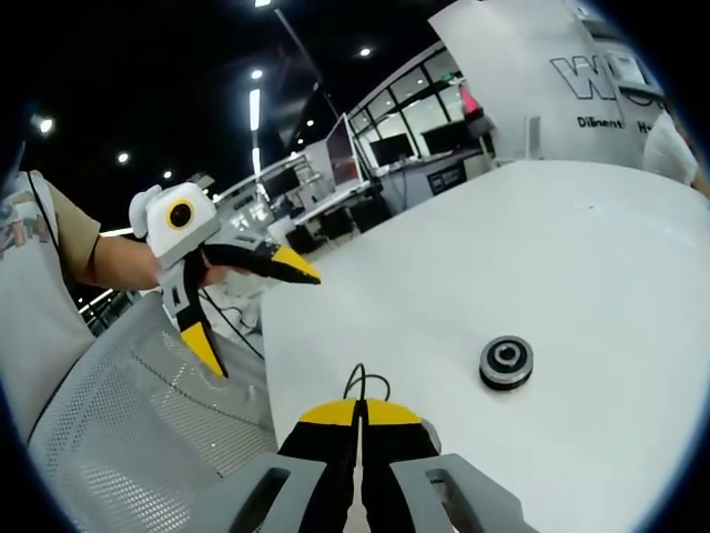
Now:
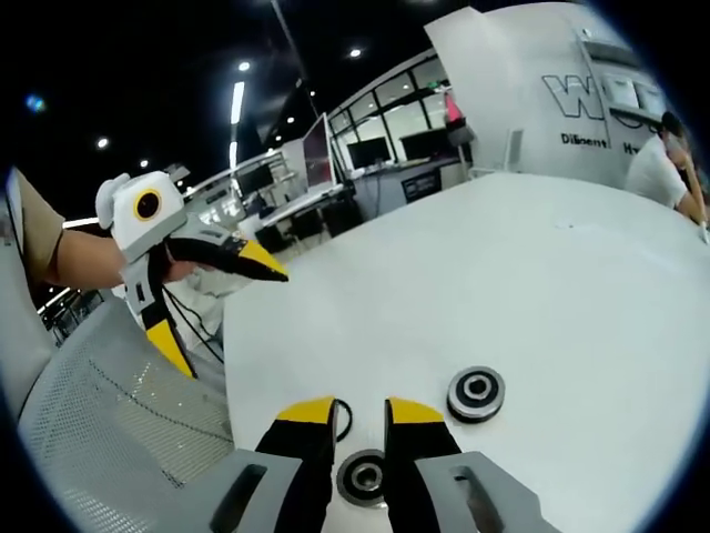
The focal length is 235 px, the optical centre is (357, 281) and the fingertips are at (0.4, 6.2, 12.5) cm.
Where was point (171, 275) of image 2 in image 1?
[207, 279]
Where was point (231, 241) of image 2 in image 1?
[264, 246]
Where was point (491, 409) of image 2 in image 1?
[521, 375]
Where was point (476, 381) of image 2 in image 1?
[506, 349]
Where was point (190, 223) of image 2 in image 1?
[223, 230]
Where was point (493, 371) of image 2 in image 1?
[520, 339]
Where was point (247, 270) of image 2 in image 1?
[281, 274]
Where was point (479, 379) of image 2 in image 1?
[509, 347]
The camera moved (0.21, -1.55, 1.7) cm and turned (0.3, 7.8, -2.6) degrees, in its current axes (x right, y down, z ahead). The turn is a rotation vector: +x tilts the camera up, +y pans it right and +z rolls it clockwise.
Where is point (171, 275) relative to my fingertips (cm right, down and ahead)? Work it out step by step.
Match in image 1: (207, 279)
Lens distortion: too large to triangulate
Estimated depth ~ 19.2 cm
Right of the camera ~ -19.8 cm
Down from the camera ~ -0.6 cm
Offset = (right, down, depth) - fingertips = (-19.8, -0.6, 19.2) - (0.4, 6.2, 12.5) = (-20.2, -6.8, 6.7) cm
Between the fingers? no
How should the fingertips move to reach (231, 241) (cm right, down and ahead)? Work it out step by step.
Match in image 1: (264, 246)
Lens distortion: too large to triangulate
Estimated depth ~ 18.4 cm
Right of the camera ~ -11.2 cm
Down from the camera ~ -3.5 cm
Offset = (right, down, depth) - fingertips = (-11.2, -3.5, 18.4) - (0.4, 6.2, 12.5) = (-11.6, -9.7, 5.9) cm
Between the fingers? no
